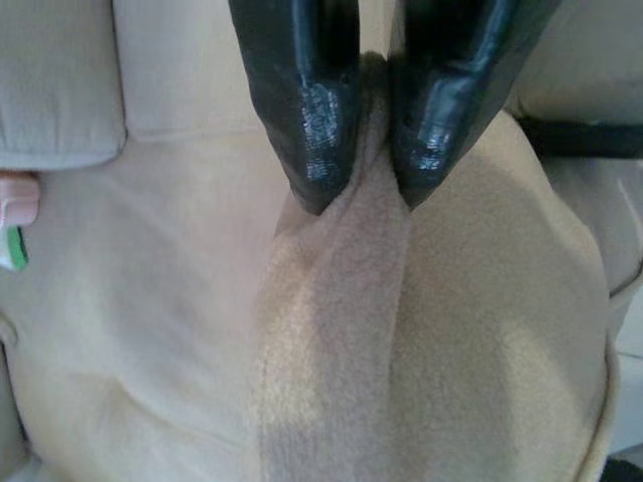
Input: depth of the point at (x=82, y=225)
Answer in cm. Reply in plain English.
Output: Around 42.0 cm.
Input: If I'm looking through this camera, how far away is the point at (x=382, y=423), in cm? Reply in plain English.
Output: It's 7.3 cm away.
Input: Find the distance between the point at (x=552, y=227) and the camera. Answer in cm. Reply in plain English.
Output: The point at (x=552, y=227) sits about 13.7 cm away.
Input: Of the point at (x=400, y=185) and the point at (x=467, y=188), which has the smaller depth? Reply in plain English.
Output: The point at (x=400, y=185).
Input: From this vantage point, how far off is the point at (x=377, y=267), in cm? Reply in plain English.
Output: Looks like 7.2 cm.
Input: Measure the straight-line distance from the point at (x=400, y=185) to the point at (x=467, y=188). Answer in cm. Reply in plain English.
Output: Straight line: 5.1 cm.
